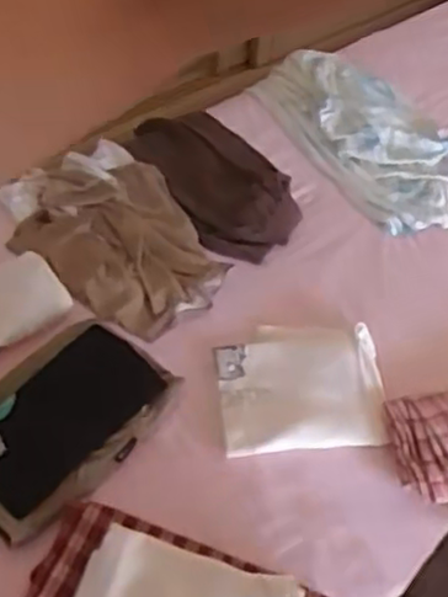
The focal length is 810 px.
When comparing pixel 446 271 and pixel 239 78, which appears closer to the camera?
pixel 446 271

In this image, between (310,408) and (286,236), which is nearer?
(310,408)

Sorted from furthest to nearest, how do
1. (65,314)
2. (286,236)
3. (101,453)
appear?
1. (286,236)
2. (65,314)
3. (101,453)

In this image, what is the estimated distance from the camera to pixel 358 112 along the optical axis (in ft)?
4.75

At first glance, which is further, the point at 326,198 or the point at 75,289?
the point at 326,198

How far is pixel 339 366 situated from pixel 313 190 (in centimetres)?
37.5

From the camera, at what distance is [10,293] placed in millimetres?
1168

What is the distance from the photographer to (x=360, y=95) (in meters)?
1.48

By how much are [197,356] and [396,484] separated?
0.32 meters

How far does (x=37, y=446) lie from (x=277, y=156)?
0.66 metres

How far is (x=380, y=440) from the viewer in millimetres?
1102

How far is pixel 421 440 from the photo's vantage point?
108.8 cm

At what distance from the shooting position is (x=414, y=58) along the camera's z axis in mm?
1631

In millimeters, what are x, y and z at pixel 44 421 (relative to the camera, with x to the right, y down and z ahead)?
(-228, 154, 1082)

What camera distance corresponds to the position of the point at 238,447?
43.70 inches

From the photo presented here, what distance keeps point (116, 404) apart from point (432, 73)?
3.172ft

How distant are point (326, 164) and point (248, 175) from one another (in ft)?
0.51

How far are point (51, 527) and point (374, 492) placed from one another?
399 millimetres

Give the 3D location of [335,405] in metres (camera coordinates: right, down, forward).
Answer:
(0.154, 0.144, 1.130)

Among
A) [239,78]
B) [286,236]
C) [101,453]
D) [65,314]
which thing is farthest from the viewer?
[239,78]

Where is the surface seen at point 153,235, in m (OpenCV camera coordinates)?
(-0.112, -0.102, 1.290)

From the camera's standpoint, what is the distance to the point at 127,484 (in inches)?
41.54

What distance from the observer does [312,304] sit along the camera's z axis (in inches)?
48.93
